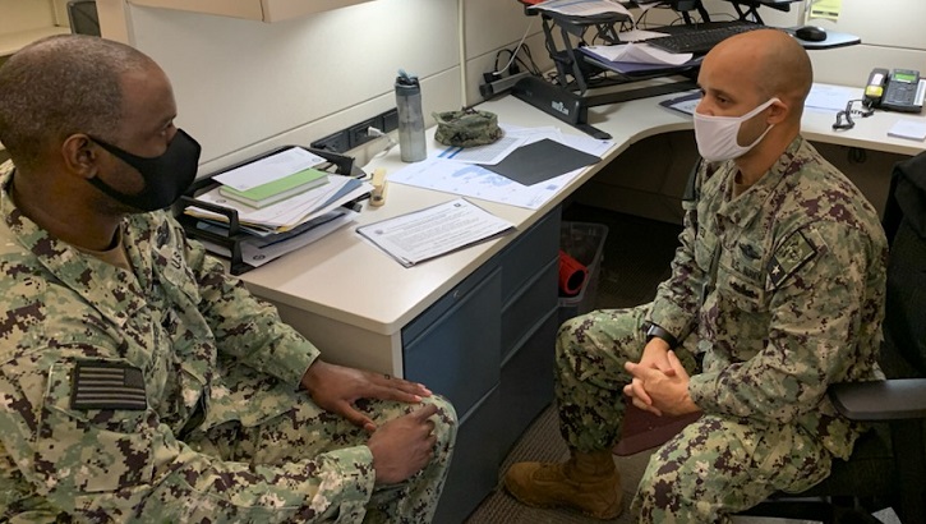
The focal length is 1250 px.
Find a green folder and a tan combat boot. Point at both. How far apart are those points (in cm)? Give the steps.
Green folder: pixel (279, 187), depth ≈ 260.8 cm
Tan combat boot: pixel (570, 485), depth ≈ 282.7 cm
Gap across the image ≈ 91.1 cm
Depth gap = 282.7 - 260.8 = 21.9 cm
Total distance = √(gap across the image² + depth gap²) = √(91.1² + 21.9²) = 93.7 cm
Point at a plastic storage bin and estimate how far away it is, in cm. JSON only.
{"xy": [588, 256], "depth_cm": 339.9}
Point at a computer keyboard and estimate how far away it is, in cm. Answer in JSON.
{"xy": [701, 37], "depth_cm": 333.4}
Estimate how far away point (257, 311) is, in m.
2.417
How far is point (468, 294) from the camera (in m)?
2.563
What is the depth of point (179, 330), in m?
2.295
